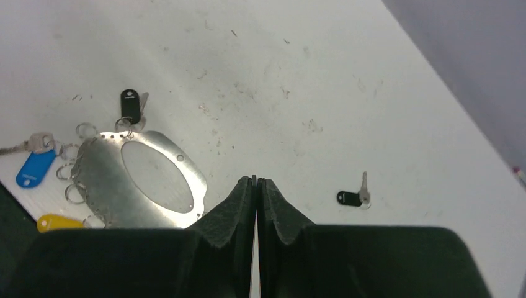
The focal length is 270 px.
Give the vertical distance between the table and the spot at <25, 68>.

0.0 centimeters

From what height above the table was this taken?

35.4 centimeters

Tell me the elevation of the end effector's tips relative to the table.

21.4 centimeters

